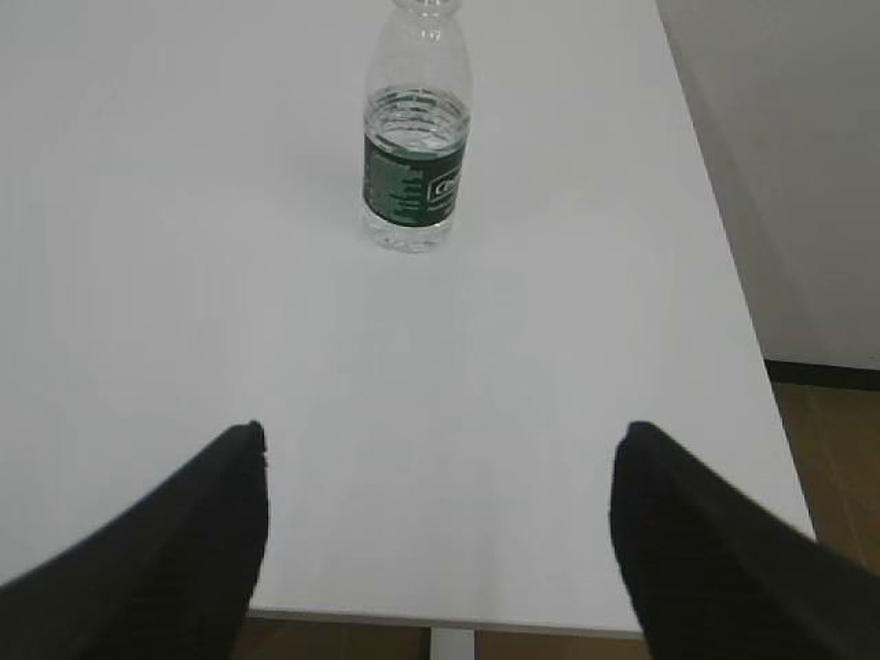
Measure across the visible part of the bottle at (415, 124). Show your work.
Actual size ≈ 5.8 cm
Edge pixels: (364, 121), (467, 128)
Size in pixels = √((467 − 364)² + (128 − 121)²) = 103 px
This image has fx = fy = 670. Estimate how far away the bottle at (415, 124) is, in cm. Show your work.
Distance from the camera = focal length × actual size ÷ size in pixels = 670 × 5.8 ÷ 103 = 37.7 cm
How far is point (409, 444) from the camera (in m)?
0.362
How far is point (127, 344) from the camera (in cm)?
37.9
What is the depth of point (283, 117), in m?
0.510
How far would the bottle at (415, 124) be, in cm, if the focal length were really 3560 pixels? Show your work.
Distance from the camera = focal length × actual size ÷ size in pixels = 3560 × 5.8 ÷ 103 = 200.5 cm
